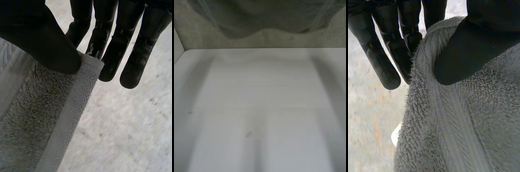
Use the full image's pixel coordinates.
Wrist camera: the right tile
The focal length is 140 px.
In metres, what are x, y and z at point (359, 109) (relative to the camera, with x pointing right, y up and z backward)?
(-0.276, -0.086, -0.505)

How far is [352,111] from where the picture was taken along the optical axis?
0.50 m

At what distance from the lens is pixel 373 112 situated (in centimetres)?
50.3

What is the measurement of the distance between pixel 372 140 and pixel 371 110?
102 millimetres

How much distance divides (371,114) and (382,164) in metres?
0.17

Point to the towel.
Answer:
[486,122]

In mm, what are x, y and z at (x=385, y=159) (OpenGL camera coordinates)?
(-162, -242, -454)

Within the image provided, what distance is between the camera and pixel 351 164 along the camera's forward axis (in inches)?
17.55

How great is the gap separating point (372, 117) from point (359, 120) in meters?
0.05

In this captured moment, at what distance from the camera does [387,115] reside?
0.50m

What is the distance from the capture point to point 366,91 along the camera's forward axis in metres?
0.53

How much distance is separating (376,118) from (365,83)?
0.475 feet

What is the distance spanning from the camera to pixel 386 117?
500mm

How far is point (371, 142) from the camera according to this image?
471mm

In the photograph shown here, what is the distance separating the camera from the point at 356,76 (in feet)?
1.77
